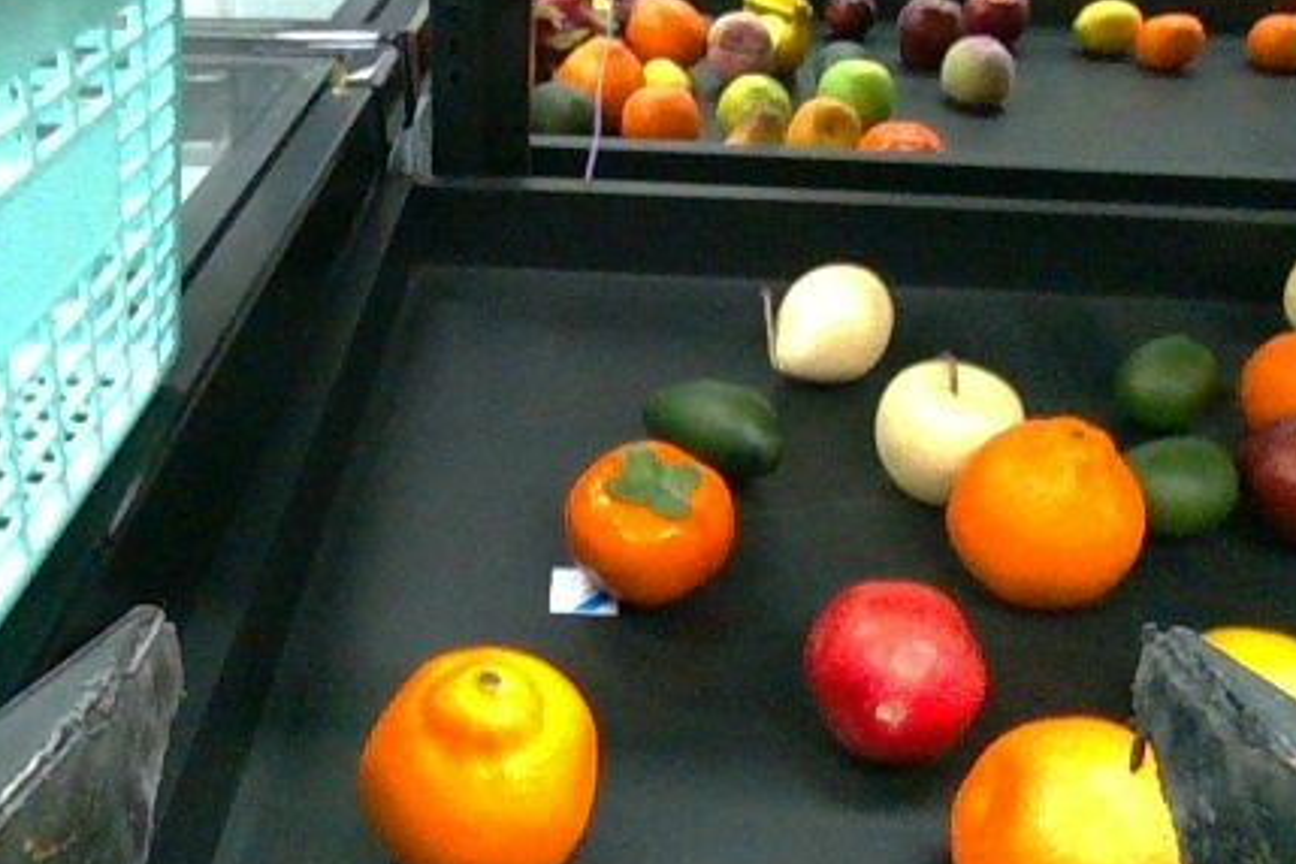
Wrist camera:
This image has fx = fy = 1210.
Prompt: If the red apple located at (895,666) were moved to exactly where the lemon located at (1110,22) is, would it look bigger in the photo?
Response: no

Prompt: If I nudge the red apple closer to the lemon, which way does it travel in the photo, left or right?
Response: right

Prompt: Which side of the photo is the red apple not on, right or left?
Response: left

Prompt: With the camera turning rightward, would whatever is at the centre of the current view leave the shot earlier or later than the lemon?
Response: earlier

